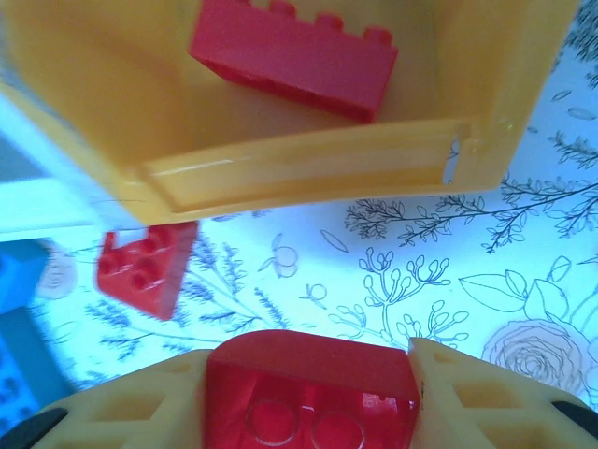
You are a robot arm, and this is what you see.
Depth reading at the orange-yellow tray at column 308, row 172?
110 mm.
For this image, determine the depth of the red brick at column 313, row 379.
75 mm.
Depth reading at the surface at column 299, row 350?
85 mm.
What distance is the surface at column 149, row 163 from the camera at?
112 mm.
